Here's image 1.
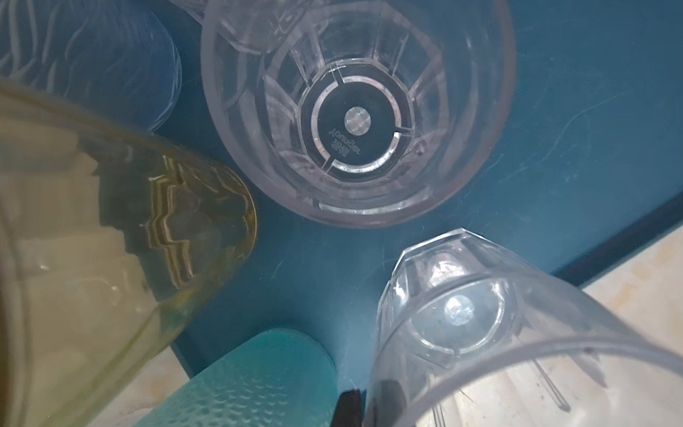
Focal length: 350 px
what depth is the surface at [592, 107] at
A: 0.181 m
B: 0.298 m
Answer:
A
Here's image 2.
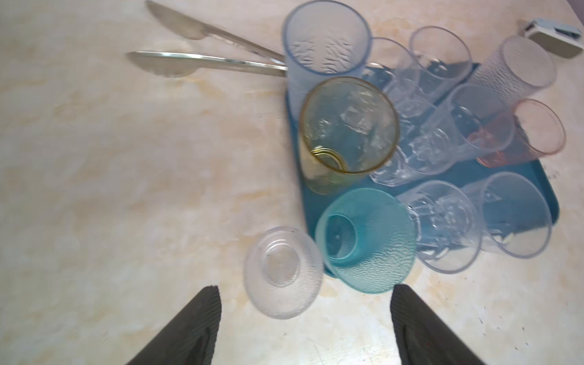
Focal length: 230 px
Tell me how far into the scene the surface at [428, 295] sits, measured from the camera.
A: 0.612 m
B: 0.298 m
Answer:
B
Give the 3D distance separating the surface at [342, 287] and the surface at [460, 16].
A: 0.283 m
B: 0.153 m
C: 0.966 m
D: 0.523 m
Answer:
D
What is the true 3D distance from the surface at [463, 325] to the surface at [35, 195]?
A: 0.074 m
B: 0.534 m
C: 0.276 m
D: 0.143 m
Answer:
B
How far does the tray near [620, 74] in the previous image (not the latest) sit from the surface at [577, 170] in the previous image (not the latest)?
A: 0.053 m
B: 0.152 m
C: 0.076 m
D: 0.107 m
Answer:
A
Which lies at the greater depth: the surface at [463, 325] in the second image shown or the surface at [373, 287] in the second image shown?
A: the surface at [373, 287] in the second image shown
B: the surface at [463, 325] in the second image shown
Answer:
B
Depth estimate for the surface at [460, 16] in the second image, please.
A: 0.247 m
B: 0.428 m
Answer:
B
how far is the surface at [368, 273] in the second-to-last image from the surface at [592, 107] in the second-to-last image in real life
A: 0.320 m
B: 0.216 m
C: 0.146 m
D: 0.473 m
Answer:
C
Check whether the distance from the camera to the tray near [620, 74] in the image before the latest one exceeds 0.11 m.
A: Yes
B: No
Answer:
A
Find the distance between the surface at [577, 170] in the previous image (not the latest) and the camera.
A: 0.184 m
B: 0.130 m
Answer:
A
